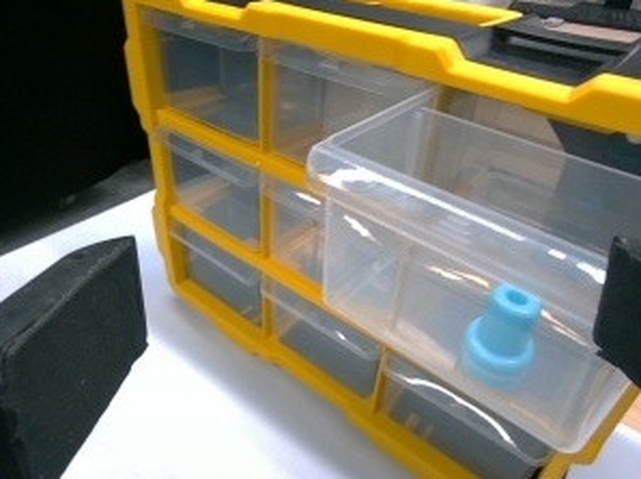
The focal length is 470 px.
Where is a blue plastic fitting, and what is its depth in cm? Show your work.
Pixel: (495, 357)
Edge pixels: (475, 322), (532, 351)
Size in pixels = sqrt((532 - 475)^2 + (351 - 322)^2) = 64 px
Physical size ≈ 2.1 cm
Depth = focal length * physical size / size in pixels = 470 * 2.1 / 64 = 15.4 cm
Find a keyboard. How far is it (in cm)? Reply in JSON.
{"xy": [590, 13], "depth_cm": 137.4}
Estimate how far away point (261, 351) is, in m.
0.43
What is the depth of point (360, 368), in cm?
37.4
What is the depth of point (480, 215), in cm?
13.3
